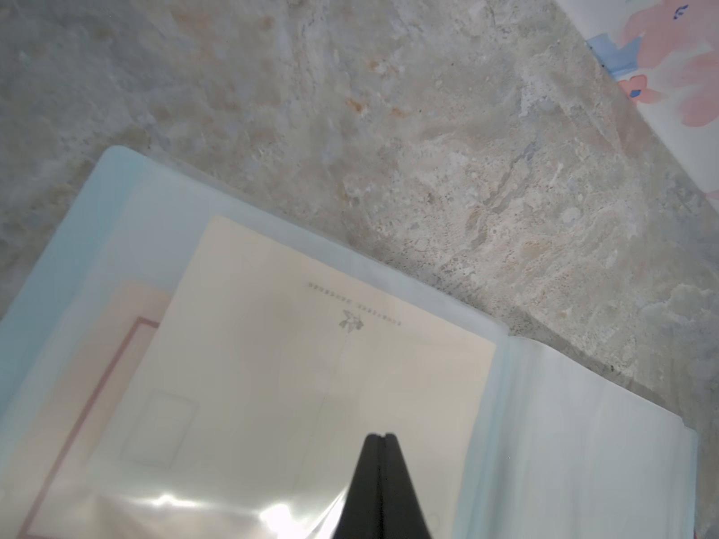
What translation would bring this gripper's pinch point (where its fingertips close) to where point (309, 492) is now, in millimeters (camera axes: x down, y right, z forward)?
(31, -27, 27)

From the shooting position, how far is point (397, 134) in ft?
0.579

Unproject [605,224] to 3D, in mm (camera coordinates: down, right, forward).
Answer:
(-35, 205, 236)

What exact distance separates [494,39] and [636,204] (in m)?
0.187

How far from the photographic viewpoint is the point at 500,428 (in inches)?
6.21

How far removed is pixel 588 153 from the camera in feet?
0.777

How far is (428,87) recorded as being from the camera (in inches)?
7.39

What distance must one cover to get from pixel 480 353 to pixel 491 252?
6.8 centimetres

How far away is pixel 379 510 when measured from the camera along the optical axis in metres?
0.065

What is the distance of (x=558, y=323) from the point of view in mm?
206

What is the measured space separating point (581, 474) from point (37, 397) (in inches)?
10.94

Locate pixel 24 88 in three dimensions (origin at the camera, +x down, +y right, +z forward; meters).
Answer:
(-0.064, -0.124, 0.123)

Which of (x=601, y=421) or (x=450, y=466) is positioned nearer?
(x=450, y=466)

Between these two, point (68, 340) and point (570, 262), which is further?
point (570, 262)

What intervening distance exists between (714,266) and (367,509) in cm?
44.3

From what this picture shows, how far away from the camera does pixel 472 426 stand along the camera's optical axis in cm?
15.0

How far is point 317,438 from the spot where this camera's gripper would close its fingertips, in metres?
0.041

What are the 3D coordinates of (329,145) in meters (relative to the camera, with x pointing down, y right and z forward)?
(-0.061, -0.015, 0.162)

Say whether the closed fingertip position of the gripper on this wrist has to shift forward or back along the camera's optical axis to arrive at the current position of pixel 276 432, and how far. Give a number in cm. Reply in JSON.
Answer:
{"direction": "forward", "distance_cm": 2.7}

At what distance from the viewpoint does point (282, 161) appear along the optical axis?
15.2 cm

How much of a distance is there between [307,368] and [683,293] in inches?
14.25

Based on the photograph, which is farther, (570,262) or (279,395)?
(570,262)

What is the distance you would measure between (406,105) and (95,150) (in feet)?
0.494

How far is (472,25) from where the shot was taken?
206mm

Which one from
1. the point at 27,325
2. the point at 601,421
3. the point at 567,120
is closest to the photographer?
the point at 27,325

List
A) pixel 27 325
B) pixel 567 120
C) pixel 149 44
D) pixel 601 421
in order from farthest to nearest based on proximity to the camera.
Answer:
pixel 567 120 > pixel 601 421 > pixel 149 44 > pixel 27 325

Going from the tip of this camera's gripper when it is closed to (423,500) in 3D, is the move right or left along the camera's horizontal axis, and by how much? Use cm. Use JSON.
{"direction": "right", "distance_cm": 2.3}
